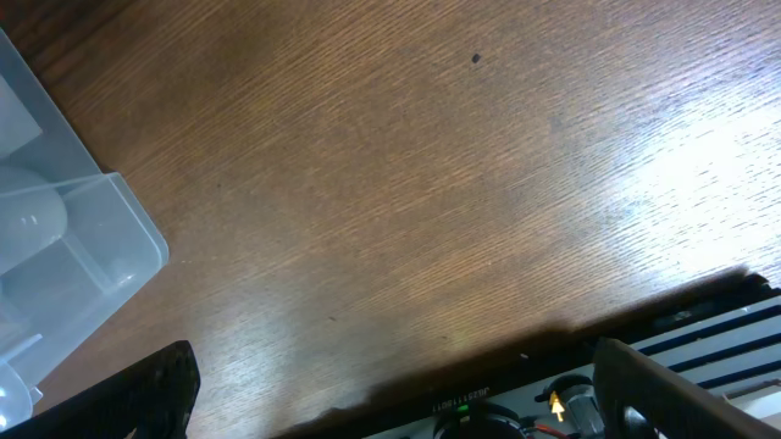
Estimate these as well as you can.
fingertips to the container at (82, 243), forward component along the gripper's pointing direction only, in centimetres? Around 18.6 centimetres.
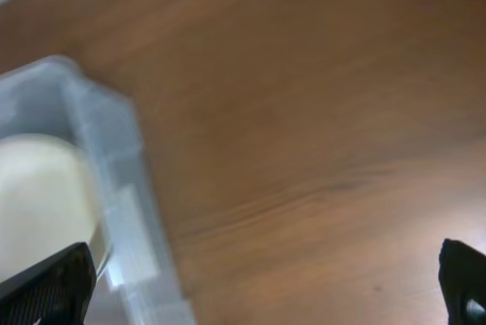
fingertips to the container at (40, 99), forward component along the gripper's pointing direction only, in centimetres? Around 29.5 centimetres.
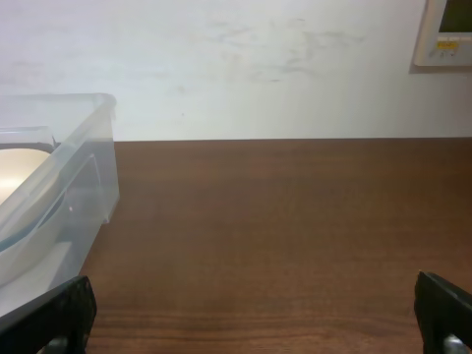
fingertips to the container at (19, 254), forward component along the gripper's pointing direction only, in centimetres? Around 10.2 centimetres.
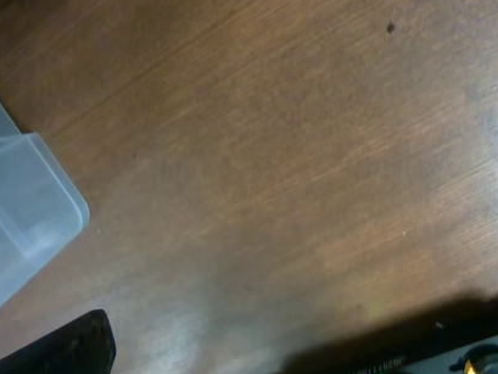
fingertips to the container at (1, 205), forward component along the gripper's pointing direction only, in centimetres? Around 18.5 centimetres.
